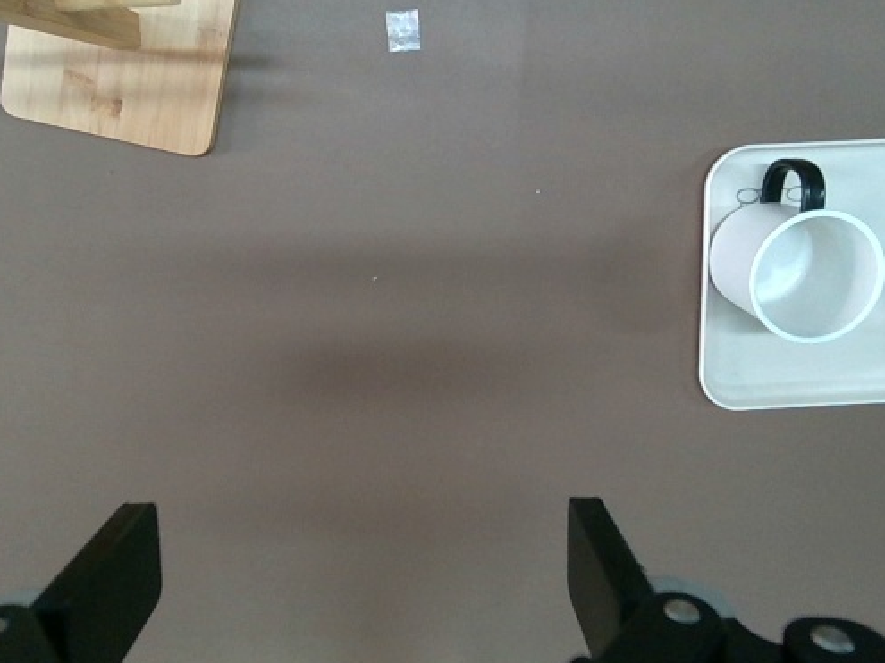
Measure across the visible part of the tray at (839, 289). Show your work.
Actual size ≈ 22.1 cm
Endpoints: (832, 141), (845, 402)
Size in the image = sqrt((845 - 832)^2 + (402 - 141)^2) = 261 px
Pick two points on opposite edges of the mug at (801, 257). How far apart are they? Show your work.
Actual size ≈ 11.5 cm
Endpoints: (742, 207), (867, 313)
Size in the image = sqrt((867 - 742)^2 + (313 - 207)^2) = 164 px
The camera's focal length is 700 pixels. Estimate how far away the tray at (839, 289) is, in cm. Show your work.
Depth = focal length * actual size / size in the image = 700 * 22.1 / 261 = 59.3 cm
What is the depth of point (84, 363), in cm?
57.1
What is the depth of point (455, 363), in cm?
57.4
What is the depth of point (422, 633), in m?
0.619
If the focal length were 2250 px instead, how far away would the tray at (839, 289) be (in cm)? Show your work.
Depth = focal length * actual size / size in the image = 2250 * 22.1 / 261 = 190.5 cm
